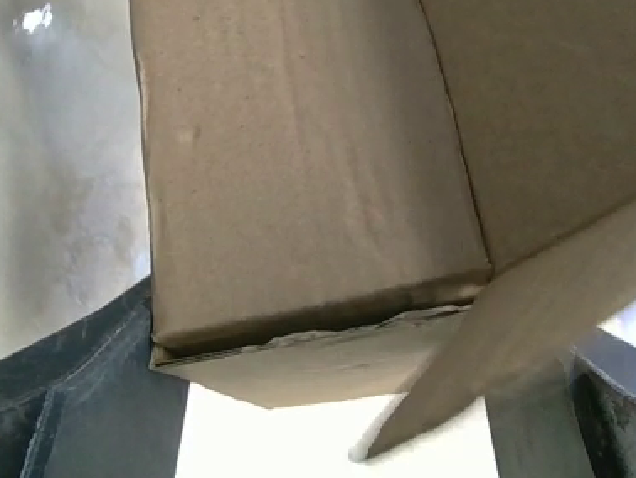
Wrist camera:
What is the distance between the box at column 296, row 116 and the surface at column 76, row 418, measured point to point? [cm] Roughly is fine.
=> 6
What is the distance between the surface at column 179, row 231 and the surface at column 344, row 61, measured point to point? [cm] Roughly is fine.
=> 4
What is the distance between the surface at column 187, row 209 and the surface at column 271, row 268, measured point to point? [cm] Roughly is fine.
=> 2
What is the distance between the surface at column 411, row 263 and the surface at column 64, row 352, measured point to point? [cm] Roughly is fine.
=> 5
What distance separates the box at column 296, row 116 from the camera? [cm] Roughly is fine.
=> 11
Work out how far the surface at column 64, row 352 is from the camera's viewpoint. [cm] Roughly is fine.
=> 9
